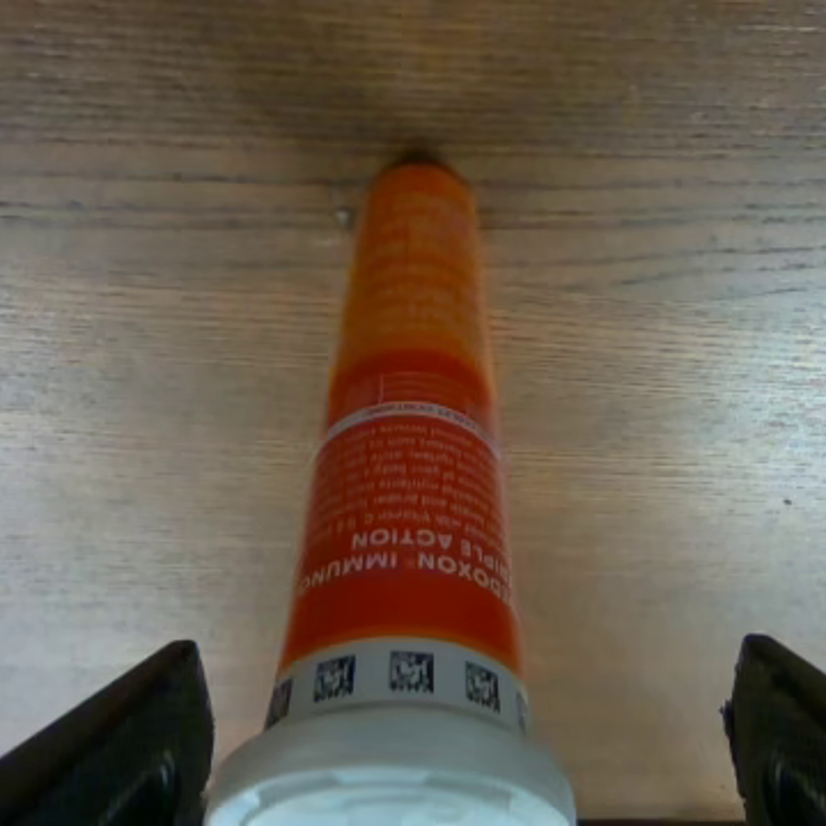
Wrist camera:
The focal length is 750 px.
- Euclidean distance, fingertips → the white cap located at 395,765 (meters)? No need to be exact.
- about 0.03 metres
